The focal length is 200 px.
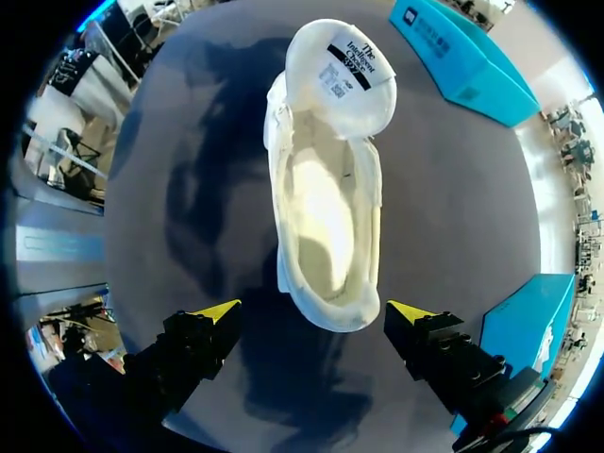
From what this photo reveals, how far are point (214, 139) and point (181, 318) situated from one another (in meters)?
0.23

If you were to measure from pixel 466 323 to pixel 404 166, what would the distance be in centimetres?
27.0

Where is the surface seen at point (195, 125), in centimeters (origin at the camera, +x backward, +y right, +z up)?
(-21.8, -17.1, 15.4)

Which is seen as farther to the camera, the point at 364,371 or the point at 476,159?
the point at 476,159

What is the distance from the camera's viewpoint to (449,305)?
0.23 meters

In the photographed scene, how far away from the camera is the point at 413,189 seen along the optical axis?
0.24 metres

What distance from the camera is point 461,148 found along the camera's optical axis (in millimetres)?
252

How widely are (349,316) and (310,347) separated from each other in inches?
5.72

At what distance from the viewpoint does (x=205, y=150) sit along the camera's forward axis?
0.22 meters

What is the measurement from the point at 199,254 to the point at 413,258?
0.26 meters

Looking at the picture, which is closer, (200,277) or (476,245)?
(200,277)

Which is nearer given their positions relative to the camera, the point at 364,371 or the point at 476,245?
the point at 364,371

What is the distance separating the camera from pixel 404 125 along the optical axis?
0.24 meters

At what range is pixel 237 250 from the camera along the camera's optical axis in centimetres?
21.2

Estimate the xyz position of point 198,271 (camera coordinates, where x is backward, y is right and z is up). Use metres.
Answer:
(-0.206, -0.139, -0.047)

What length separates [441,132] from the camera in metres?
0.25

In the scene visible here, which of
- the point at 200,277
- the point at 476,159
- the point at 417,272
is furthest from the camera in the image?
the point at 476,159

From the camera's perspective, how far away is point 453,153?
249mm

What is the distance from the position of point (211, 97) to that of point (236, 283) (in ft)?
0.90

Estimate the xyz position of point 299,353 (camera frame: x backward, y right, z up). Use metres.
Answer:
(-0.209, -0.019, -0.147)

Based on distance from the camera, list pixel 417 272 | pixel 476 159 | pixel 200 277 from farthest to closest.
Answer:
pixel 476 159 > pixel 417 272 > pixel 200 277

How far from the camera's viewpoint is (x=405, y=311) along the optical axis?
0.09 metres

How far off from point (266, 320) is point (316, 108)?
0.22m
